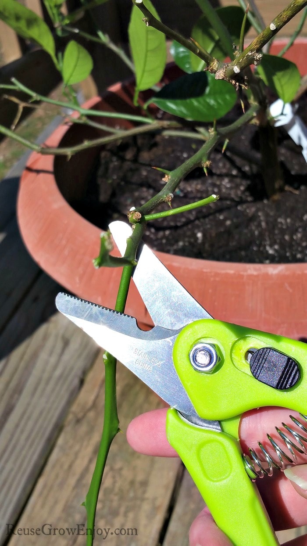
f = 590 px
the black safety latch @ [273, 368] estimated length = 2.1 cm
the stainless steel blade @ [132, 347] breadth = 2.0 cm
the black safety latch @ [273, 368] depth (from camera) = 23.0 cm
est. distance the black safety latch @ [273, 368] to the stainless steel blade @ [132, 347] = 5.7 cm
